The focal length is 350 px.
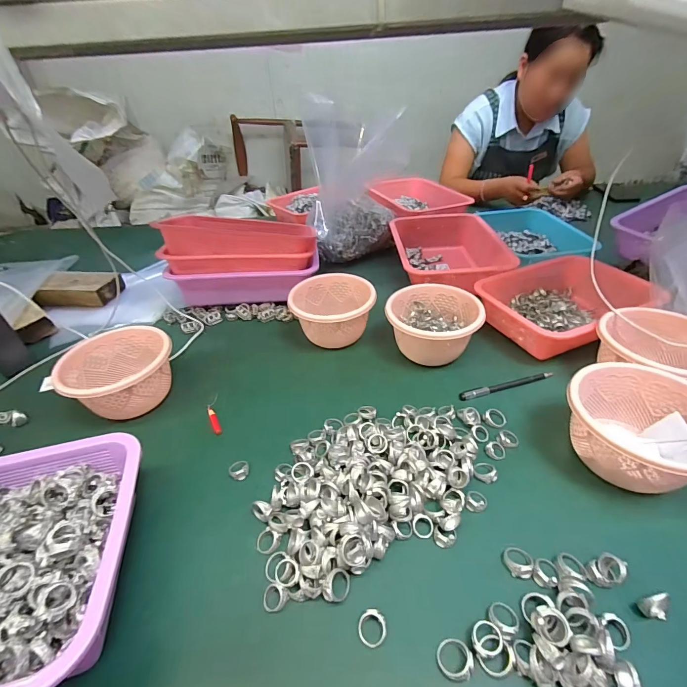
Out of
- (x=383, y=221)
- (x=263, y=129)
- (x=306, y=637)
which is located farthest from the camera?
(x=263, y=129)

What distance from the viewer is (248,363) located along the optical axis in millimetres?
610

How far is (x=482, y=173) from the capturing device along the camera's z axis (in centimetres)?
128.5

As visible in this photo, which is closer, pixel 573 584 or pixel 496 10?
pixel 573 584

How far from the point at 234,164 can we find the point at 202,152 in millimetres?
357

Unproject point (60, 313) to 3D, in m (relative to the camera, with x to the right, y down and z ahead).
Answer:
(-0.647, -0.069, 0.806)

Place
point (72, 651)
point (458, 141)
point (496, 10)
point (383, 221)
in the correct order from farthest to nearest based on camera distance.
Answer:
point (458, 141) → point (383, 221) → point (496, 10) → point (72, 651)

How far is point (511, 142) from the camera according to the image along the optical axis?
1.186 meters

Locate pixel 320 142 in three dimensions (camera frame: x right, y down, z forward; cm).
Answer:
(-5.4, -46.0, 80.9)

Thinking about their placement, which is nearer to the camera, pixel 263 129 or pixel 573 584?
pixel 573 584

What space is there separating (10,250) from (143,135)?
1.152 m

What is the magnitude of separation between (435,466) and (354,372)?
0.223 meters

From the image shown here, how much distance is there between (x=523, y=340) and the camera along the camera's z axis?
0.595 m

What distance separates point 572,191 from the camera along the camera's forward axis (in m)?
1.089

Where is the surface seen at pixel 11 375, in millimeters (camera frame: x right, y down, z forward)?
(-587, 57, 624)

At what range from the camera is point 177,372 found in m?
0.604

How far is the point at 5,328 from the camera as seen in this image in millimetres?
603

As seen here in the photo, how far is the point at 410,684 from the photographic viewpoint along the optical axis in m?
0.280

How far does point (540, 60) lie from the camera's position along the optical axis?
1.002m

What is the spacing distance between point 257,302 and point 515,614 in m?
0.653

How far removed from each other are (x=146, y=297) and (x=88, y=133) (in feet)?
4.114

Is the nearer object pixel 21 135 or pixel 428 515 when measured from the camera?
pixel 428 515

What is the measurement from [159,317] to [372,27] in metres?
0.621
